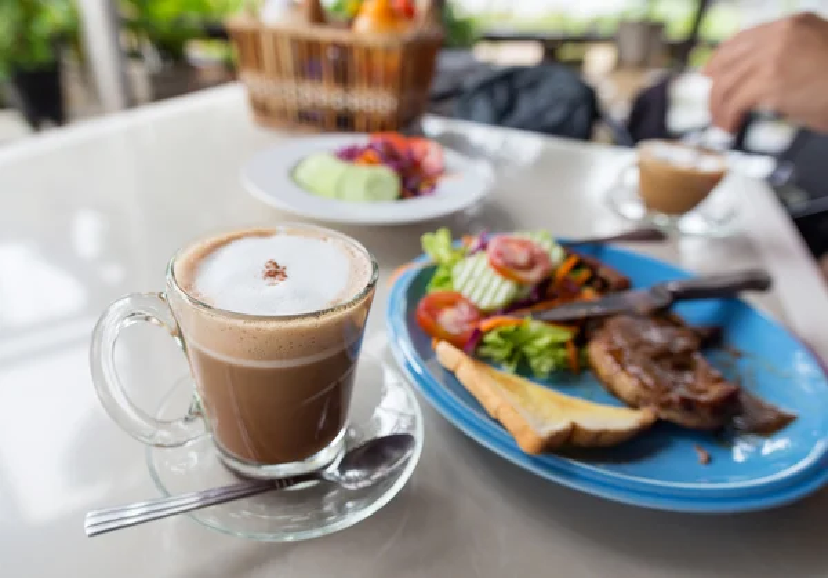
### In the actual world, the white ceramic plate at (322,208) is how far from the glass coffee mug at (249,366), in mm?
257 mm

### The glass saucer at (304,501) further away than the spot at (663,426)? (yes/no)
no

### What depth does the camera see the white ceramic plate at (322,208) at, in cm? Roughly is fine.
57 cm

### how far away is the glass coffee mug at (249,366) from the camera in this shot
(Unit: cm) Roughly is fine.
33 cm

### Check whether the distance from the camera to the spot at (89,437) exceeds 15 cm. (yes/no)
yes

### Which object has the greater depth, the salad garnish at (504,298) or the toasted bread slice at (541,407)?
the salad garnish

